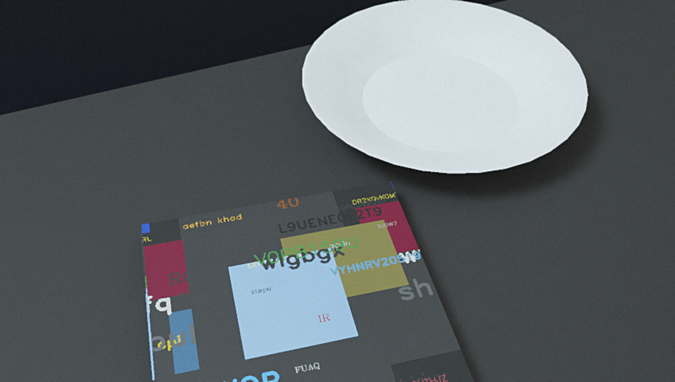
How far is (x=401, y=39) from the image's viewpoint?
515 mm

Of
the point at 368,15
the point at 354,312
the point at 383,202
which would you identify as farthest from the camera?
the point at 368,15

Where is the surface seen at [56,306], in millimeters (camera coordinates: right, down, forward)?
(-139, 57, 370)

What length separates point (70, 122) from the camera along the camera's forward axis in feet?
1.534

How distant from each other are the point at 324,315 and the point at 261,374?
0.042 m

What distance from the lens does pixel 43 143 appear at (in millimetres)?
454

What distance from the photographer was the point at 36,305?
0.371 m

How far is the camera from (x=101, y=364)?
348 mm

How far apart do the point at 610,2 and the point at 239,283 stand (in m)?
0.375

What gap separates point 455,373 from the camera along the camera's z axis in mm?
332

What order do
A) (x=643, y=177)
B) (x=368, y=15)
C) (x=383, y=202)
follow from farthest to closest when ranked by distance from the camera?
1. (x=368, y=15)
2. (x=643, y=177)
3. (x=383, y=202)

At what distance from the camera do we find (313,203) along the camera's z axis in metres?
0.404

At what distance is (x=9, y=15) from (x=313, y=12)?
10.47 inches

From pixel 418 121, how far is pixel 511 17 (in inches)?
4.43

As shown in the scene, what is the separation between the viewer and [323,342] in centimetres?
34.3

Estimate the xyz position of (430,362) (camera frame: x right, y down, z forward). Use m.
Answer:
(0.042, 0.077, 0.336)

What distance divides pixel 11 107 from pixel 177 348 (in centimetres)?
41.0

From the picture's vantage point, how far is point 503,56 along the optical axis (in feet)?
1.648

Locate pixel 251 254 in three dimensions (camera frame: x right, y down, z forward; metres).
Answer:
(-0.043, 0.032, 0.379)

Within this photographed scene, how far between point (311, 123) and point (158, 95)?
10.4cm

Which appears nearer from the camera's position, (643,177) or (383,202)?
(383,202)

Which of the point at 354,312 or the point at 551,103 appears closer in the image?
the point at 354,312
